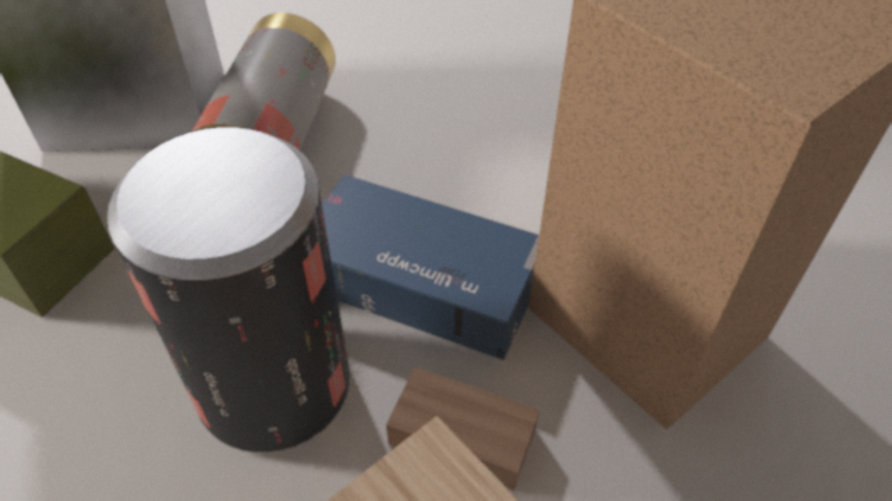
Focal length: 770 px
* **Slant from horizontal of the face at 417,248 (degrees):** 0
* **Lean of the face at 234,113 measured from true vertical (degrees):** 87
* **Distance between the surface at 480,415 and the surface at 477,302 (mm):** 49
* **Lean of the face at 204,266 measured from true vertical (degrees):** 45
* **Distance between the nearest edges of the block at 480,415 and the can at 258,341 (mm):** 24
